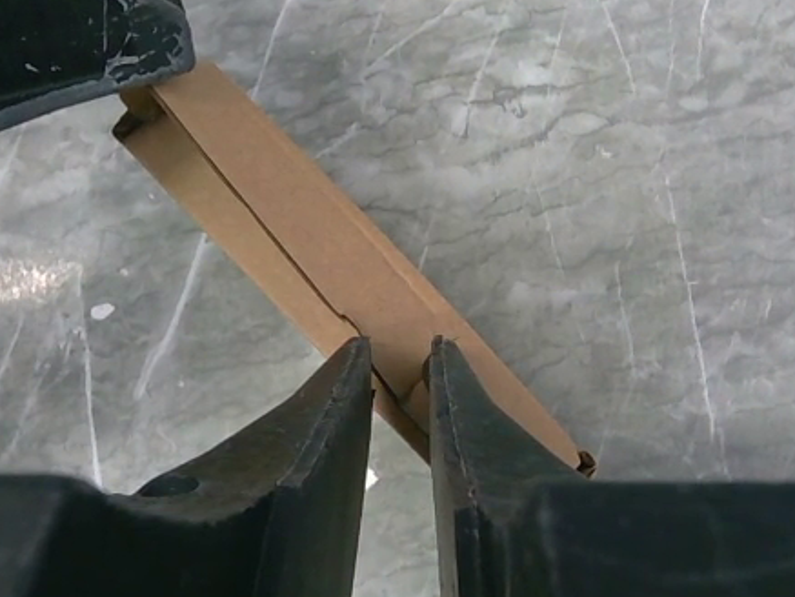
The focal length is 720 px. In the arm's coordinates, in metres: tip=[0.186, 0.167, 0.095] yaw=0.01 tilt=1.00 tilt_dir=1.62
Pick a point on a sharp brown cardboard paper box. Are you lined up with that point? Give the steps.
Sharp brown cardboard paper box: at (262, 201)
Where the gripper would land if it went straight down: (399, 359)
Error right in the image ≈ -0.032 m
Error up in the image ≈ 0.034 m
Image right, in the arm's axes = (cos(yaw), sin(yaw)) = (cos(0.01), sin(0.01)) = (1.000, 0.010)
Image up, in the arm's axes = (-sin(yaw), cos(yaw)) = (-0.010, 1.000)
Move = error right × image right + error up × image up = -0.032 × (1.000, 0.010) + 0.034 × (-0.010, 1.000) = (-0.032, 0.034) m
Target = tip + move = (0.186, 0.167) + (-0.032, 0.034) = (0.154, 0.201) m
Distance to move = √((-0.032)² + 0.034²) = 0.047 m
Lined up (within 0.02 m)? 0.047 ≥ 0.02, so no
